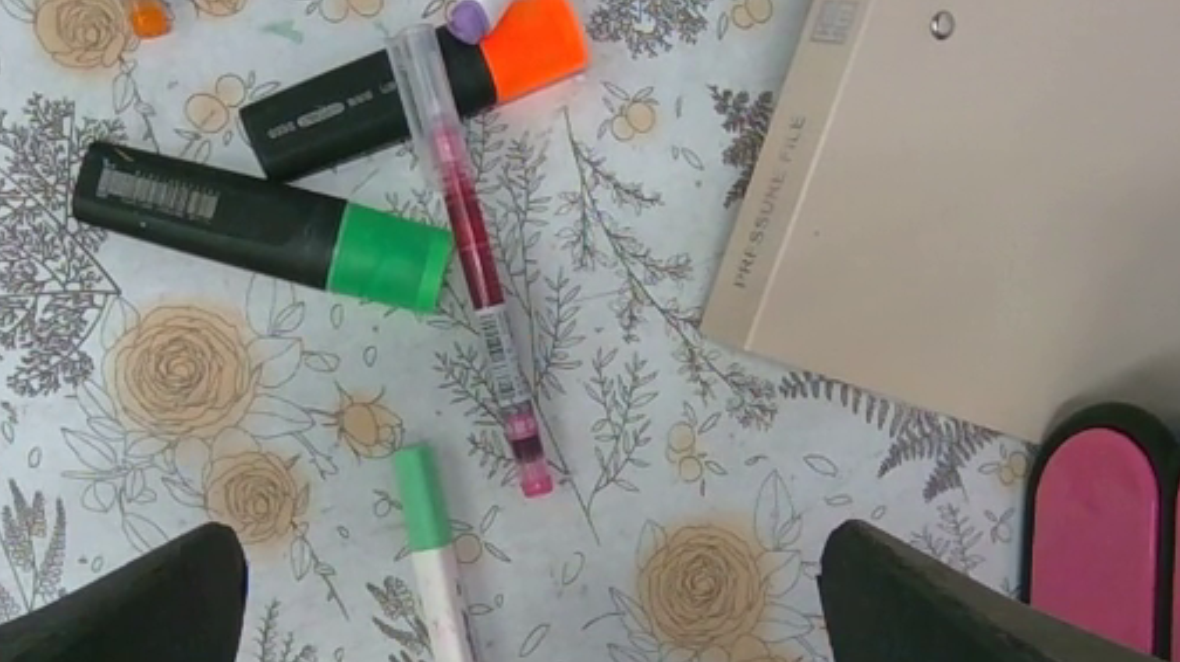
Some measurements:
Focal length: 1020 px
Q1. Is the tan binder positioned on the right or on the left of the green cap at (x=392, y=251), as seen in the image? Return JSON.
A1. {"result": "right"}

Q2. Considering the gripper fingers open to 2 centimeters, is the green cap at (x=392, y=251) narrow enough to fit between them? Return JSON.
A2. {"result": false}

